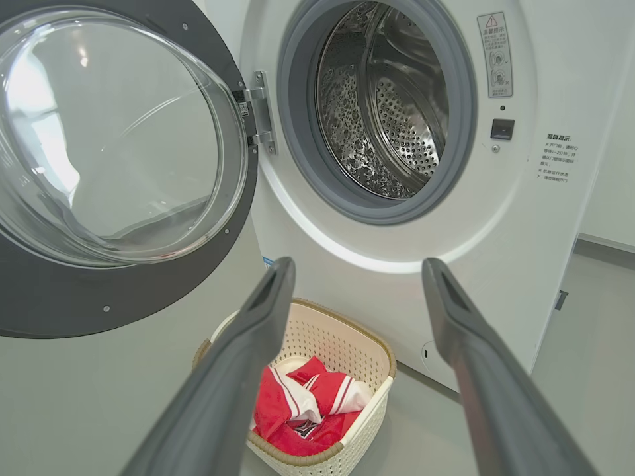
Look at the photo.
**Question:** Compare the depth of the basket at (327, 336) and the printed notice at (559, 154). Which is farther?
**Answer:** the basket

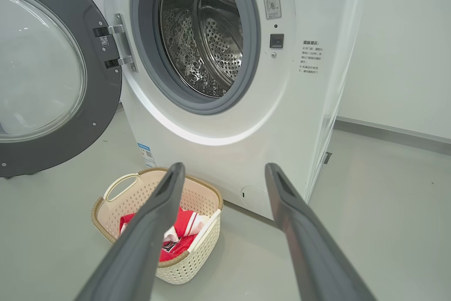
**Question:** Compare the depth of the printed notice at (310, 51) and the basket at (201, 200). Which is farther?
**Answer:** the basket

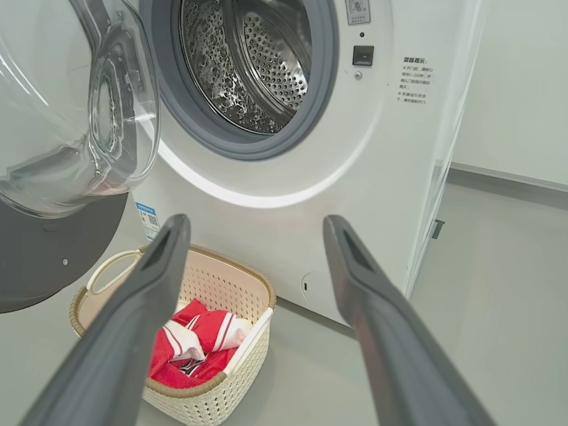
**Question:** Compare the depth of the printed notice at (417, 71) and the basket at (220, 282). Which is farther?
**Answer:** the basket

